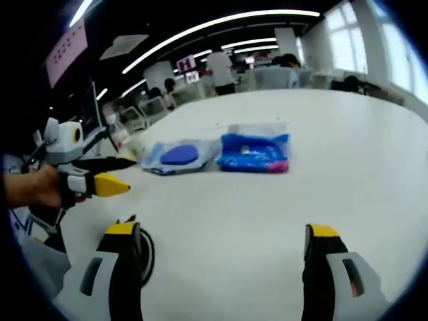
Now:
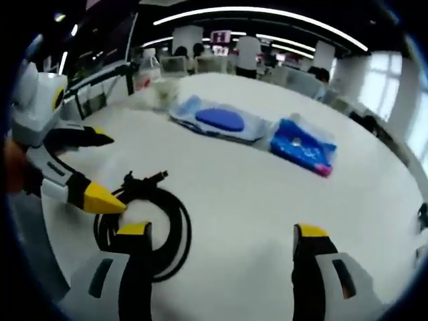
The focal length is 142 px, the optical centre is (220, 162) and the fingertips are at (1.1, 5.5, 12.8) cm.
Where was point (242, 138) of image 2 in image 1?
[193, 168]
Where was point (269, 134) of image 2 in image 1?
[216, 153]
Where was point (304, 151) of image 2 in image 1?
[254, 155]
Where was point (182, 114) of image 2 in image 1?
[150, 163]
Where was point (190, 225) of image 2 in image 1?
[154, 256]
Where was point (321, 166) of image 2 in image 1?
[274, 163]
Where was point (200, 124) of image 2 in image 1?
[163, 167]
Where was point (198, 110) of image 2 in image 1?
[161, 155]
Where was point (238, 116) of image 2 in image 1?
[193, 146]
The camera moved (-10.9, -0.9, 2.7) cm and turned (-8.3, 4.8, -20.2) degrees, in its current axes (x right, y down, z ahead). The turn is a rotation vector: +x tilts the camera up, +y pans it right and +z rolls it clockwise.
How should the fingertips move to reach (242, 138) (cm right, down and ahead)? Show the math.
Same point in image 1: (193, 168)
Lens distortion: small
Without the rotation = (193, 168) rotated by (8.3, -4.8, 20.2) degrees = (184, 136)
Disparity in x = 184 - 242 = -58 px
Pixels from centre = 184 - 220 = -36 px
Depth = (focal length * move right - pixels from centre * move ahead) / disparity = (142 * (-10.9) - (-36) * 2.7) / (-58) = (-1547.8 - (-97.2)) / (-58) = -1450.6 / (-58) = 25.0 cm
Right of the camera = (x - centre x) * depth / focal length = (242 - 220) * 25.0 / 142 = 3.9 cm
Down from the camera = (y - centre y) * depth / focal length = (138 - 162) * 25.0 / 142 = -4.2 cm
From the fingertips = (right, down, depth) - fingertips = (3.9, -4.2, 25.0) - (1.1, 5.5, 12.8) = (2.8, -9.7, 12.2) cm
Is that point where the fingertips would close? no
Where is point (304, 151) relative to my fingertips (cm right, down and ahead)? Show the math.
Same point in image 1: (254, 155)
Lens distortion: too large to triangulate
Depth by eye ~ 23.2 cm
Right of the camera ~ 15.8 cm
Down from the camera ~ -2.1 cm
From the fingertips = (right, down, depth) - fingertips = (15.8, -2.1, 23.2) - (1.1, 5.5, 12.8) = (14.7, -7.6, 10.4) cm
Is that point where the fingertips would close? no
